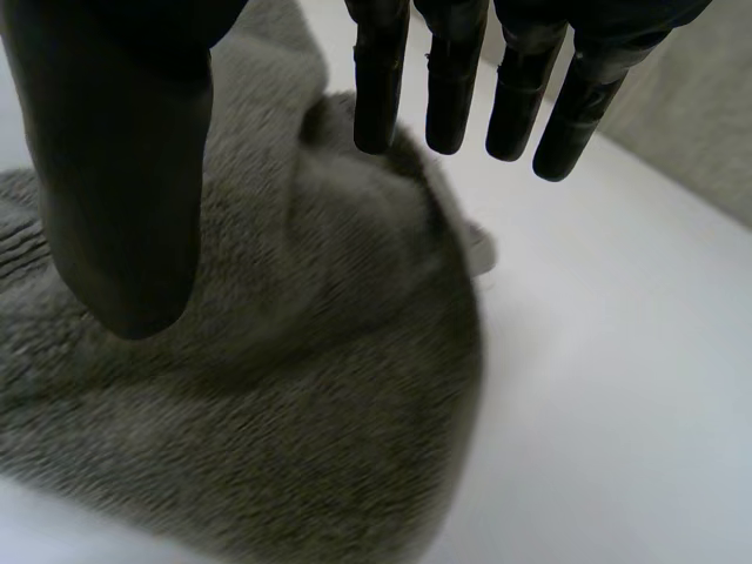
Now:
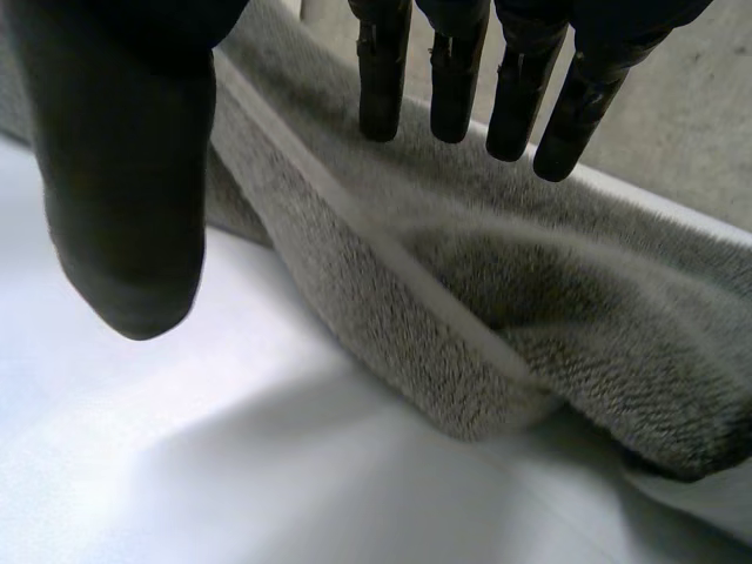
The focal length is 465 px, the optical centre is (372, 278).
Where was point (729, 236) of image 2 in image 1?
[742, 240]
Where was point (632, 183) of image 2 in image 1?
[664, 175]
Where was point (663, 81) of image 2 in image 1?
[716, 79]
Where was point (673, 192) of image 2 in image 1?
[701, 189]
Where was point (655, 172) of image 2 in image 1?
[687, 167]
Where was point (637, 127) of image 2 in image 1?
[680, 121]
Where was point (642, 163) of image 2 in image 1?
[677, 157]
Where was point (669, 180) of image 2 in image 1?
[699, 177]
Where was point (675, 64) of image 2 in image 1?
[732, 63]
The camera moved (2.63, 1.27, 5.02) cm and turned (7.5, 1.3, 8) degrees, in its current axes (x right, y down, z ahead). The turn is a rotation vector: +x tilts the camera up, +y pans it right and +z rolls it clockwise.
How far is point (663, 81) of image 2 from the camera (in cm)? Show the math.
In image 1: (716, 79)
Lens distortion: small
With the camera's turn undone = (716, 79) rotated by (-7.5, -1.3, -8) degrees = (658, 108)
Disparity in y = 108 − 81 = 27 px
Pixels from centre = 108 − 278 = -170 px
Depth = (focal length × move down − pixels from centre × move ahead) ÷ disparity = (465 × 1.27 − (-170) × 5.02) ÷ 27 = (590.55 − (-853.4)) ÷ 27 = 1443.95 ÷ 27 = 53.5 cm
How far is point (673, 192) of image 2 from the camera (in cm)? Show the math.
In image 1: (701, 189)
Lens distortion: small
With the camera's turn undone = (701, 189) rotated by (-7.5, -1.3, -8) degrees = (668, 209)
Disparity in y = 209 − 192 = 17 px
Pixels from centre = 209 − 278 = -69 px
Depth = (focal length × move down − pixels from centre × move ahead) ÷ disparity = (465 × 1.27 − (-69) × 5.02) ÷ 17 = (590.55 − (-346.38)) ÷ 17 = 936.93 ÷ 17 = 55.1 cm
